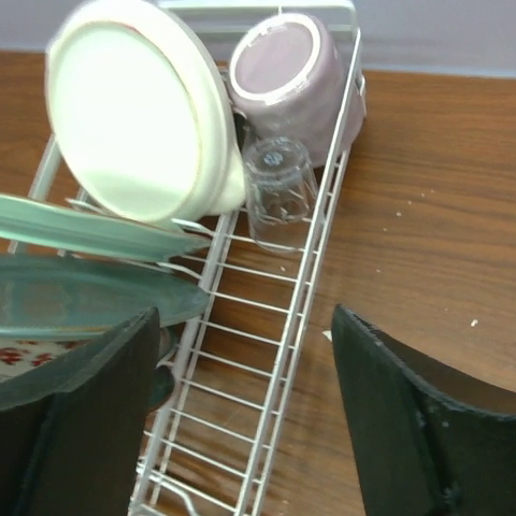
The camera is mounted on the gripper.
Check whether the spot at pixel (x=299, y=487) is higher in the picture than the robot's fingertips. No.
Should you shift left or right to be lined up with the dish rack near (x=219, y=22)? Left.
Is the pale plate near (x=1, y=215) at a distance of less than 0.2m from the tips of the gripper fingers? Yes.
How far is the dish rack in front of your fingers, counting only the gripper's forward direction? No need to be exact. 0.29m.
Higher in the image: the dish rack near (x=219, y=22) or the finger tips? The dish rack near (x=219, y=22).
